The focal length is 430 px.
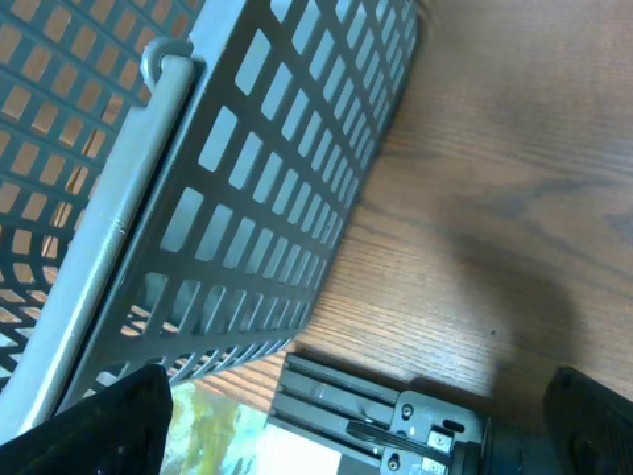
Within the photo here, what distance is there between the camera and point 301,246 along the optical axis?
0.949 feet

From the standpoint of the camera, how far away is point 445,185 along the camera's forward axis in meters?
0.376

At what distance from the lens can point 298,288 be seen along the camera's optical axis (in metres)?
0.315

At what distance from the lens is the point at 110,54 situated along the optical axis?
35.3 cm

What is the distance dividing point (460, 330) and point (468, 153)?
15.6cm

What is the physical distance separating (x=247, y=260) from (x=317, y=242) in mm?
106

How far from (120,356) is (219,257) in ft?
0.197

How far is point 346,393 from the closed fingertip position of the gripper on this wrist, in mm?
270

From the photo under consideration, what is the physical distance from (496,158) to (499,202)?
0.040m

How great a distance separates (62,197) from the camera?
0.377 m

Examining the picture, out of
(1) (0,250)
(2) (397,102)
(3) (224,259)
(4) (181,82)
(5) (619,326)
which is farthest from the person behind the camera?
(2) (397,102)

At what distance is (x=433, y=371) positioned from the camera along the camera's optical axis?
0.345m

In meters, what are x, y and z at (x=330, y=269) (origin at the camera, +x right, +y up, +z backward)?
(0.013, -0.030, -0.394)

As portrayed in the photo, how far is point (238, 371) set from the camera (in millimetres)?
404

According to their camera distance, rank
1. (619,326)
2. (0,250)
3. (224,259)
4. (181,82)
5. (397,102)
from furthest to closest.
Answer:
(397,102) → (0,250) → (619,326) → (224,259) → (181,82)

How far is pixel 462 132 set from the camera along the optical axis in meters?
0.382

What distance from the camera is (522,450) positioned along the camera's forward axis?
0.291 metres

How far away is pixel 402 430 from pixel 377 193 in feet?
0.670

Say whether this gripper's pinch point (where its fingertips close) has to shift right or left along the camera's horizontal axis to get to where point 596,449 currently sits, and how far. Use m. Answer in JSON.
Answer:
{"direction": "right", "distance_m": 0.043}

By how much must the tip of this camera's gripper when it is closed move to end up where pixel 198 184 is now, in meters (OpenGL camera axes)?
(-0.048, 0.052, -0.057)

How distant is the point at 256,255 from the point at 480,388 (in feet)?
0.723

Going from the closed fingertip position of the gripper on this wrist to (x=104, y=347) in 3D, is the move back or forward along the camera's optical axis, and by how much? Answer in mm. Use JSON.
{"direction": "forward", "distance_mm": 36}

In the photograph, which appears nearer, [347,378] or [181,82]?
[181,82]

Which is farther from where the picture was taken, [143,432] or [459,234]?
[459,234]

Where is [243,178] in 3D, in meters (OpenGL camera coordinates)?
(-0.031, 0.025, -0.185)

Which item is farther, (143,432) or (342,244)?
(342,244)

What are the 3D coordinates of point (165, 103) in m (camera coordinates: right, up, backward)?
(-0.044, 0.039, -0.128)
